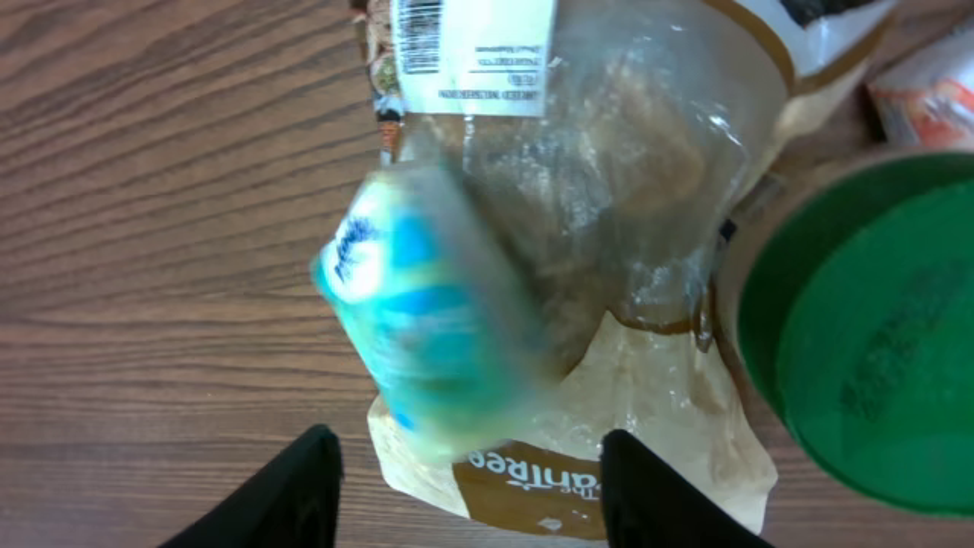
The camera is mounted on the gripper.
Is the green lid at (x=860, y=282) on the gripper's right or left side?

Right

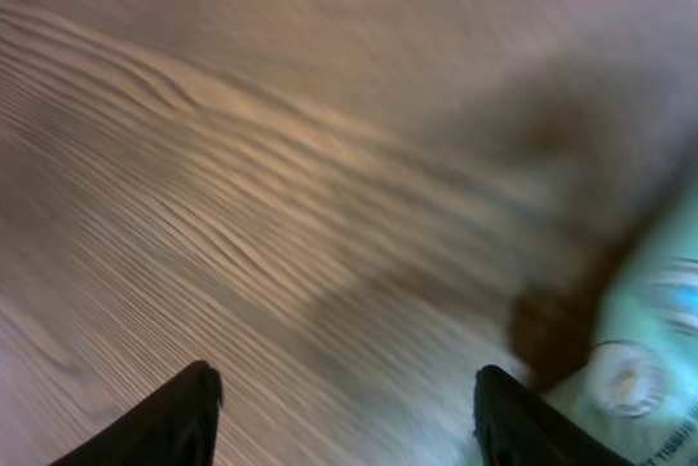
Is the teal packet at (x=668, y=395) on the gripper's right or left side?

Right

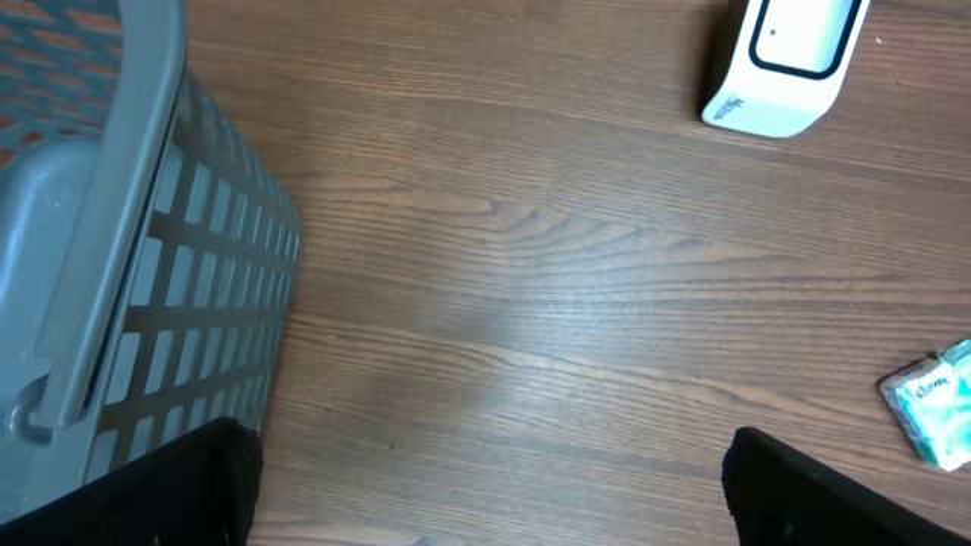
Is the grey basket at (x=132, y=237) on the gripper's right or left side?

Left

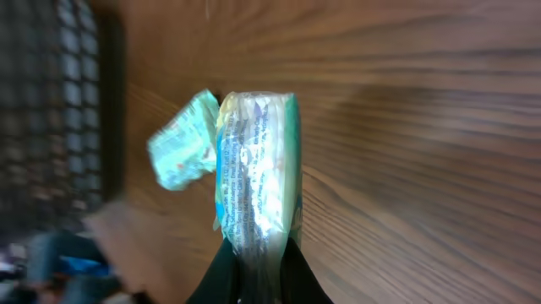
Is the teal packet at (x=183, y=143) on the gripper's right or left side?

Left

